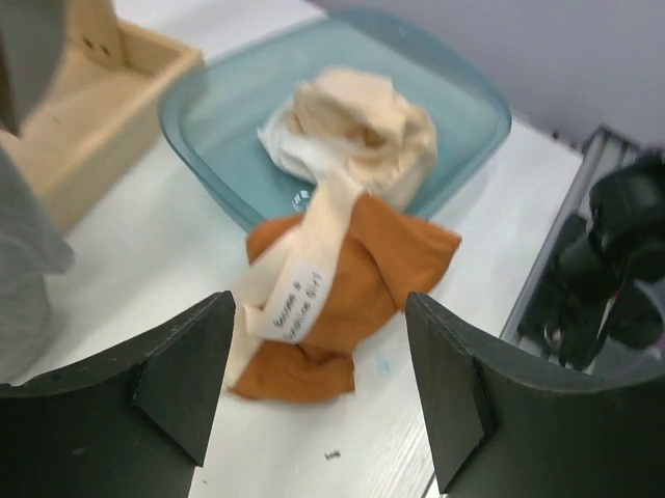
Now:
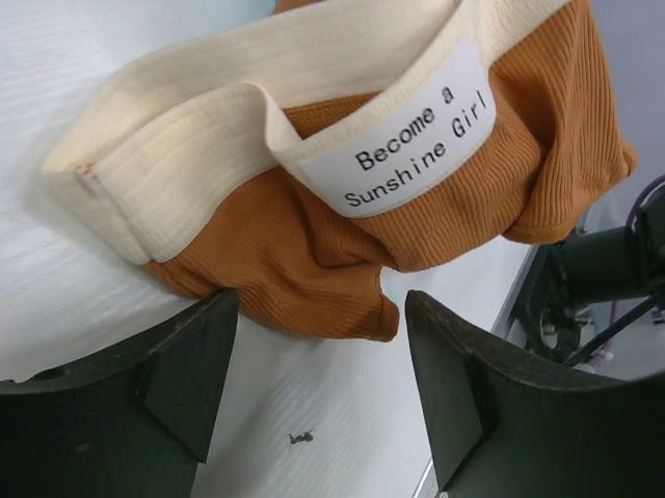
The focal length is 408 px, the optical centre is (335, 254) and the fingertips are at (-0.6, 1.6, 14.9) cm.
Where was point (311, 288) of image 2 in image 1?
[307, 378]
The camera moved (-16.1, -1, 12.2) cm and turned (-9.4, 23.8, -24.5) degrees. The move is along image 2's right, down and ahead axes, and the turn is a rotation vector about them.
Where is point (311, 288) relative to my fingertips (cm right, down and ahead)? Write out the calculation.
Match in image 1: (307, 378)
Lens distortion: small
Corrected for the turn = (307, 378) rotated by (9.4, -23.8, 24.5) degrees = (87, 258)
Disparity in x = 87 - 311 = -224 px
Pixels from centre = 87 - 335 = -248 px
Depth = (focal length * move right - pixels from centre * move ahead) / disparity = (408 * (-16.1) - (-248) * 12.2) / (-224) = (-6568.8 - (-3025.6)) / (-224) = -3543.2 / (-224) = 15.8 cm
Right of the camera = (x - centre x) * depth / focal length = (311 - 335) * 15.8 / 408 = -0.9 cm
Down from the camera = (y - centre y) * depth / focal length = (288 - 254) * 15.8 / 408 = 1.3 cm
Offset = (right, down, depth) - fingertips = (-0.9, 1.3, 15.8) - (-0.6, 1.6, 14.9) = (-0.3, -0.3, 0.9) cm
Between the fingers? maybe
